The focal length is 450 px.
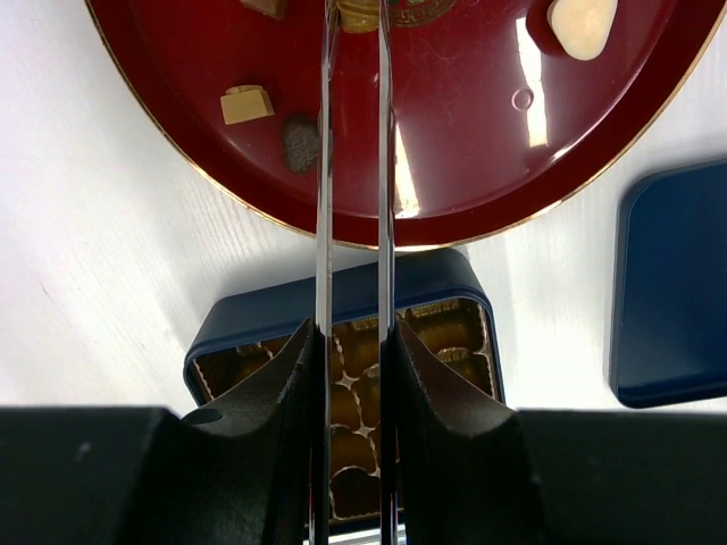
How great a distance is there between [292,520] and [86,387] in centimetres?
33.7

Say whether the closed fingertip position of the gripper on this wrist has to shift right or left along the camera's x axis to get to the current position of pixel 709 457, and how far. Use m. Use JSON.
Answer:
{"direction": "right", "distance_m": 0.029}

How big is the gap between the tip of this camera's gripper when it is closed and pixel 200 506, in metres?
0.114

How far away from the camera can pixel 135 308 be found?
12.03 inches

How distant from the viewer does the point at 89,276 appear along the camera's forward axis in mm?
294

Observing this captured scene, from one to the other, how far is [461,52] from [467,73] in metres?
0.011

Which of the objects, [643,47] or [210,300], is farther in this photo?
[210,300]

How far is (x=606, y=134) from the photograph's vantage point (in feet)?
0.800

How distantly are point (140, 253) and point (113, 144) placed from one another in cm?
6.9

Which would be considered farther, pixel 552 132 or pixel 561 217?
pixel 561 217

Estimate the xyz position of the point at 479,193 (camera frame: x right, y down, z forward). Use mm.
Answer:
(69, -49, 268)

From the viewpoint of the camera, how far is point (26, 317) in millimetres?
307

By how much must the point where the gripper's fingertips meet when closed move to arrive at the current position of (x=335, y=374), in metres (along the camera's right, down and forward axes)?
(-0.014, 0.042, 0.121)

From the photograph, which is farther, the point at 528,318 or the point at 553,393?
the point at 553,393

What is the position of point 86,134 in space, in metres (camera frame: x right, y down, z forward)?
(-0.159, -0.080, 0.253)

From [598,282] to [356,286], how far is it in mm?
167

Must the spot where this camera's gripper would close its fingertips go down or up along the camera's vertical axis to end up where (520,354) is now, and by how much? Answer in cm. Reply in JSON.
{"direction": "down", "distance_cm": 4.1}

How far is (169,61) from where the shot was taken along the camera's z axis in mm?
232

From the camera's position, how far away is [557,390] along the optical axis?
344mm

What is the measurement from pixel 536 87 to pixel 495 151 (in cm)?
3.9

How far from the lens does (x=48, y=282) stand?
29.5 cm

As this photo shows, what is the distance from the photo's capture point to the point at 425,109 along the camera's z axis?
246mm

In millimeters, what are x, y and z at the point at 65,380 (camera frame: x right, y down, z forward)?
(-227, 80, 334)

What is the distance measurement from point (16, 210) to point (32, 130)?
2.14 inches

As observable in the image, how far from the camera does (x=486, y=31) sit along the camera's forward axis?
0.750 ft

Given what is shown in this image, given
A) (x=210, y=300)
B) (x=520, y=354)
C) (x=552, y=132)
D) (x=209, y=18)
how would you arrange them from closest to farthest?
(x=209, y=18)
(x=552, y=132)
(x=210, y=300)
(x=520, y=354)

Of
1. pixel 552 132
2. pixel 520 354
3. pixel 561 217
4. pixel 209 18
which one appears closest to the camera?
pixel 209 18
